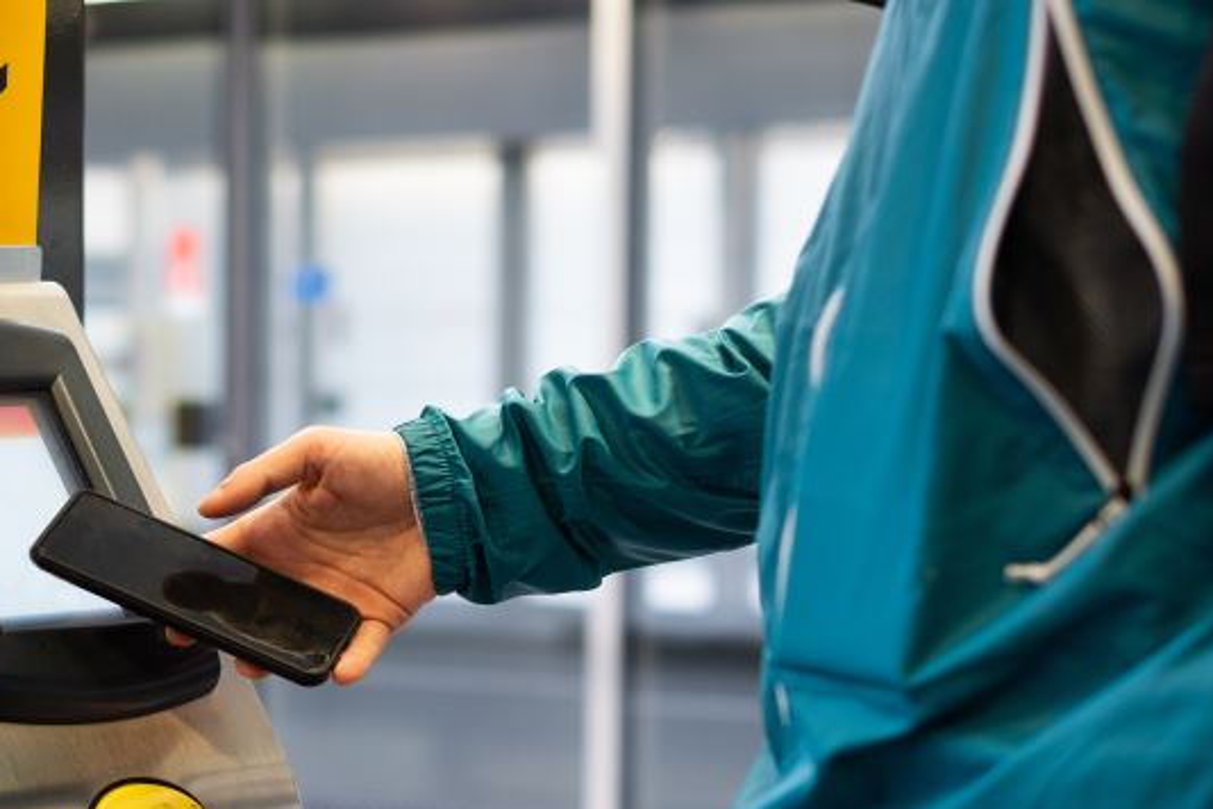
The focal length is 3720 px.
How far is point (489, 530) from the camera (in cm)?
174.6
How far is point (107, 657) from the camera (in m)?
1.75
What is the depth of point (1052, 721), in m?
1.36
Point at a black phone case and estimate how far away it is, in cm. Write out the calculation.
Location: (185, 616)
Edges: (44, 530), (339, 655)
Size in the image = sqrt((339 - 44)^2 + (655 - 530)^2) = 320 px
True size: about 14.8 cm
Depth = focal length * true size / size in the image = 3720 * 14.8 / 320 = 172.1 cm
